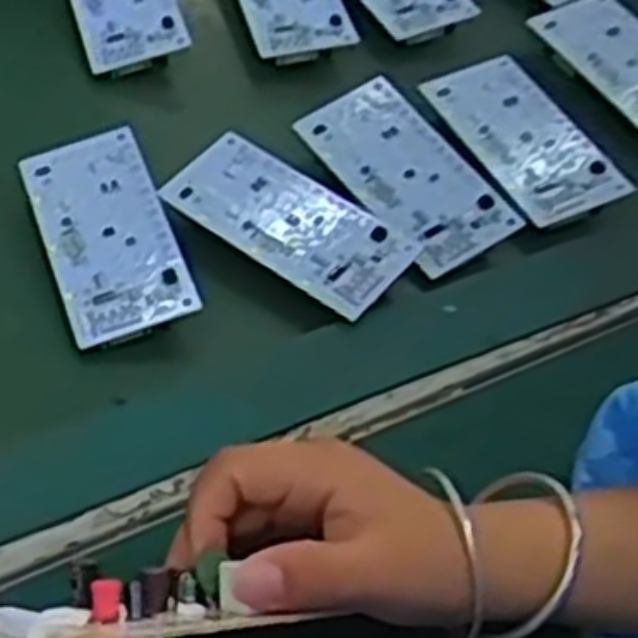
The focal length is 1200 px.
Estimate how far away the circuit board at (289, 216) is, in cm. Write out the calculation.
Endpoints: (190, 161), (388, 287)
Real size ≈ 11.3 cm
Apparent size = √((388 - 190)² + (287 - 161)²) = 235 px
Depth = focal length × real size / apparent size = 1200 × 11.3 / 235 = 57.7 cm
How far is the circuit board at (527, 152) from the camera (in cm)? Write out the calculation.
Endpoints: (463, 68), (591, 211)
Real size ≈ 10.4 cm
Apparent size = √((591 - 463)² + (211 - 68)²) = 192 px
Depth = focal length × real size / apparent size = 1200 × 10.4 / 192 = 65.0 cm
